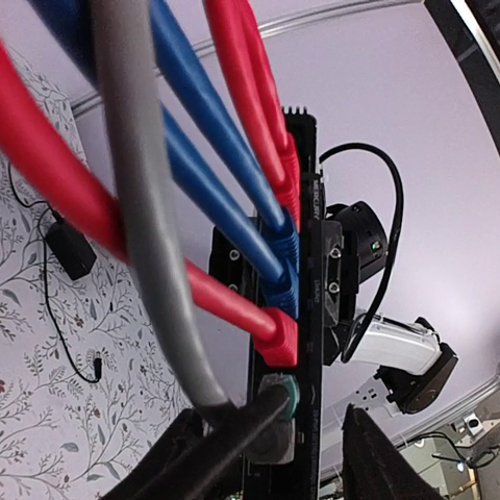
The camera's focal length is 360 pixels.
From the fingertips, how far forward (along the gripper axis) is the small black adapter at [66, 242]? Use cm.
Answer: It's 29 centimetres.
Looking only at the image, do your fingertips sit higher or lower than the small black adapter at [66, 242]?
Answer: In the image, the fingertips appear lower than the small black adapter at [66, 242].
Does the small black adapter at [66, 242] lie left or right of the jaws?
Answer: Left.
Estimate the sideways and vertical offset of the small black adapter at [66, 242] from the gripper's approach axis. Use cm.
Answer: You'd move 26 centimetres left and 8 centimetres down.
